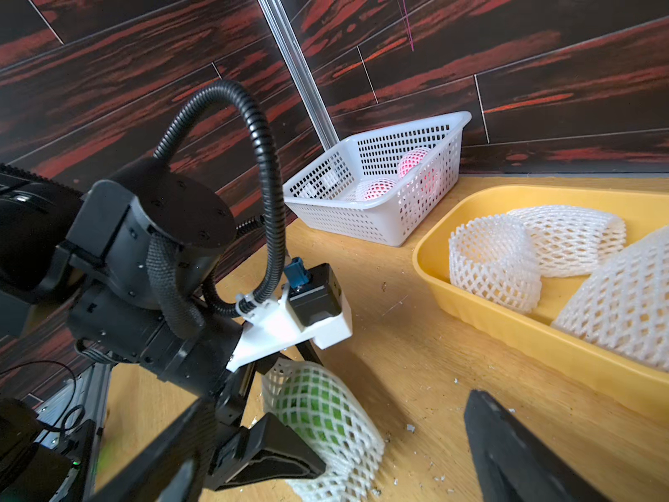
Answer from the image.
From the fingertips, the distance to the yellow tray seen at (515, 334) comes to 19.9 cm.
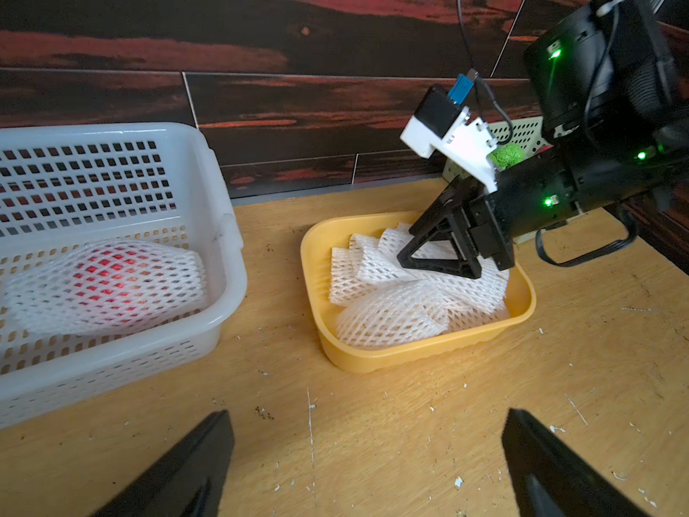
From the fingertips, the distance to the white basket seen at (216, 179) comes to 26.1 cm.
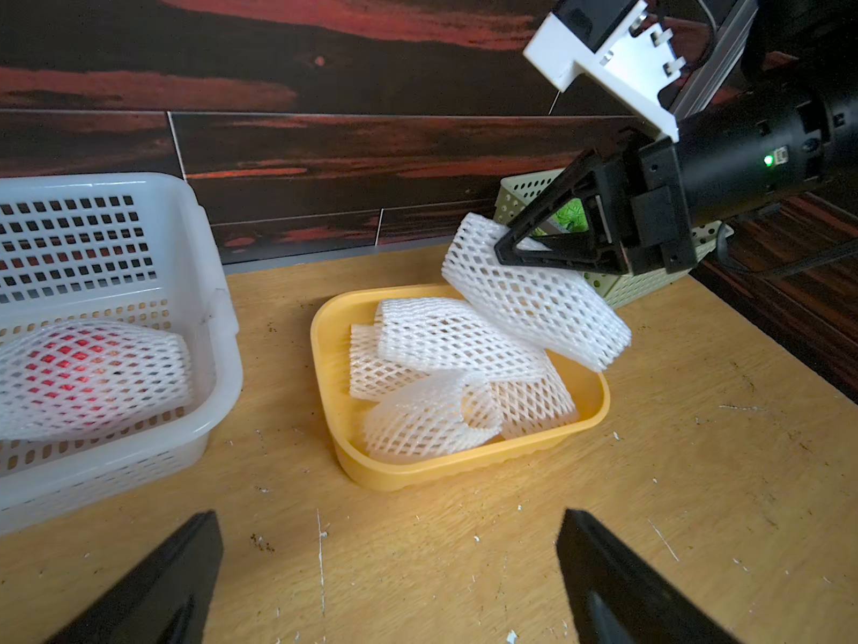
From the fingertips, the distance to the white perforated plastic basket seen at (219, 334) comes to 17.6 cm.
